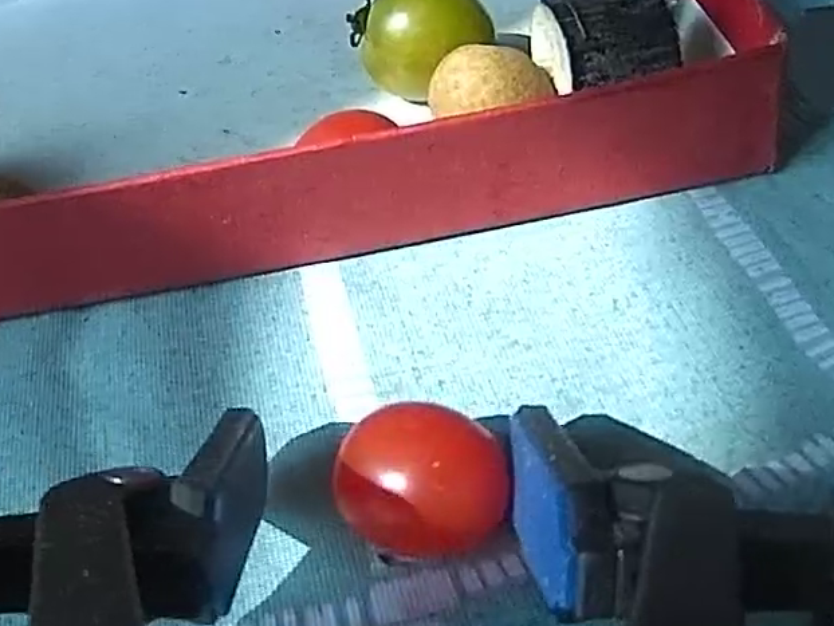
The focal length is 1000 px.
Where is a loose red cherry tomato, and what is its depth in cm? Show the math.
Pixel: (416, 480)
Edges: (421, 402), (421, 559)
Apparent size = 559 − 402 = 157 px
Physical size ≈ 2.5 cm
Depth = focal length × physical size / apparent size = 1000 × 2.5 / 157 = 15.9 cm
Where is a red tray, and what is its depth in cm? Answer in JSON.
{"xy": [174, 266], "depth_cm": 21.0}
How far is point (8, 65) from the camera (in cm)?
31.1
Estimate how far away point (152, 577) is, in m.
0.096
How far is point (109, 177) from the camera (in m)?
0.253
